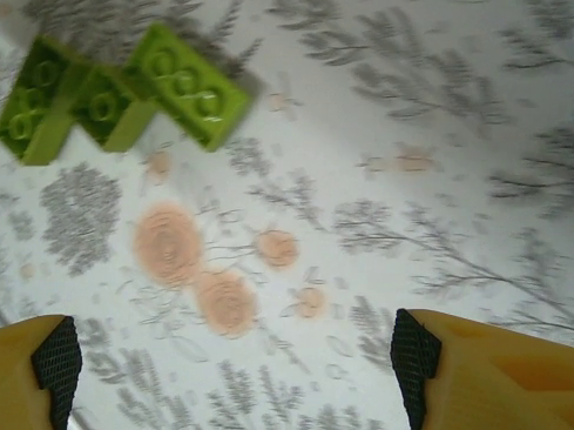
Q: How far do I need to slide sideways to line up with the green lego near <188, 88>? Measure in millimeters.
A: 20 millimeters to the left, more or less.
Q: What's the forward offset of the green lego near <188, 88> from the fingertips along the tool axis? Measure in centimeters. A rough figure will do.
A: Roughly 14 centimeters.
